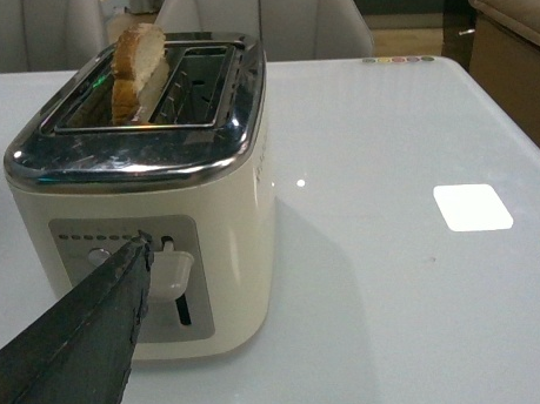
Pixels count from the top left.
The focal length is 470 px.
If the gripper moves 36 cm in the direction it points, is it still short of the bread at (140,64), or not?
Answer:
No.
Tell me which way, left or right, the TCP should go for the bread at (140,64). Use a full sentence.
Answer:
To line up with the bread at (140,64), the gripper must shift left.
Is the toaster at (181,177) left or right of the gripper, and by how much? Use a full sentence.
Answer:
The left/right gap between the gripper fingers and the toaster at (181,177) measures 6.8 cm to the left.
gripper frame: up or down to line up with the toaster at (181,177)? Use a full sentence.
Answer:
In gripper coordinates, the vertical direction toward the toaster at (181,177) is down.
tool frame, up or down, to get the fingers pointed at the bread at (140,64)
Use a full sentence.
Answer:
For pointing at the bread at (140,64), the required vertical shift in the gripper's own frame is down.
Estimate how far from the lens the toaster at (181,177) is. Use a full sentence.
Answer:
The image puts the toaster at (181,177) at a depth of 25.2 cm.
